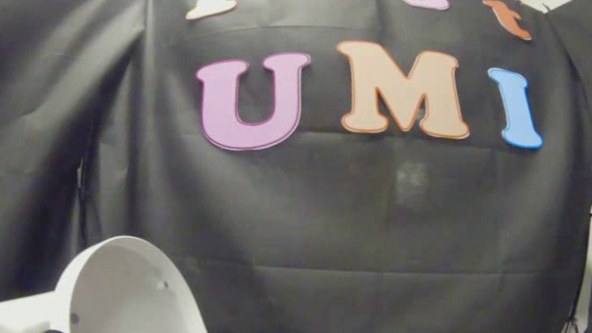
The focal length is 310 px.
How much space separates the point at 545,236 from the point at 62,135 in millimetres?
1322

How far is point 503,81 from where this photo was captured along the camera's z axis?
0.818 m

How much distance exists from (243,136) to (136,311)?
0.577m

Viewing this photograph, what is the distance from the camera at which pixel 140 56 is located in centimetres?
89.8

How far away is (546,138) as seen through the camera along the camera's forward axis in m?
0.760

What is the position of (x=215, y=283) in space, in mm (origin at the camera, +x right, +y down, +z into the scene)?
(-213, 335, 734)

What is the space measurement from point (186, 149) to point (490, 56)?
101.1cm

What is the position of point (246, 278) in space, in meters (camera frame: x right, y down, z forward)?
(-0.129, 0.317, 0.731)

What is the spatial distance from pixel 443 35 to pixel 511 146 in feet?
1.515

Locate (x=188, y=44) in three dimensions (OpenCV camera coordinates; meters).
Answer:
(-0.347, -0.492, 0.935)

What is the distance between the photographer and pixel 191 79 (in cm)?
90.3

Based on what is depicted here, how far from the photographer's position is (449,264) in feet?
2.274

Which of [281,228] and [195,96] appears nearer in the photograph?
[281,228]

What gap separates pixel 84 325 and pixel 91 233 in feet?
1.536

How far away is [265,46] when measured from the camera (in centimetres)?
89.4

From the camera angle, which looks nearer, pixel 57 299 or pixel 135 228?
pixel 57 299

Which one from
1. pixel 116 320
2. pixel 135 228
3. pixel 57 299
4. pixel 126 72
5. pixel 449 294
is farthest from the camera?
pixel 126 72

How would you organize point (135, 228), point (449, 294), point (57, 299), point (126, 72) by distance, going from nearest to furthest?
1. point (57, 299)
2. point (449, 294)
3. point (135, 228)
4. point (126, 72)

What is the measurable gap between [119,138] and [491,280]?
43.35 inches

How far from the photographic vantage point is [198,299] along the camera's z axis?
726 millimetres

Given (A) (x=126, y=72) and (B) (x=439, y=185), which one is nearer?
(B) (x=439, y=185)

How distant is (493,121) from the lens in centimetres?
78.7

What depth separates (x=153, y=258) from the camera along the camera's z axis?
1.503ft
